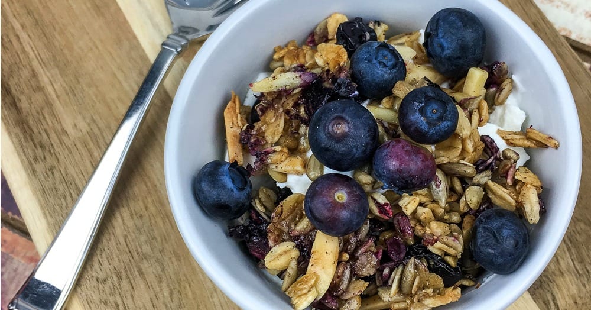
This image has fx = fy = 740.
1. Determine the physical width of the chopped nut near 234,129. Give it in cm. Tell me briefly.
About 0.4 cm.
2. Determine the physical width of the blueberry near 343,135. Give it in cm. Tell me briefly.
About 1.6 cm.
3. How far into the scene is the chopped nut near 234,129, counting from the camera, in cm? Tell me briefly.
Depth: 18.4 cm.
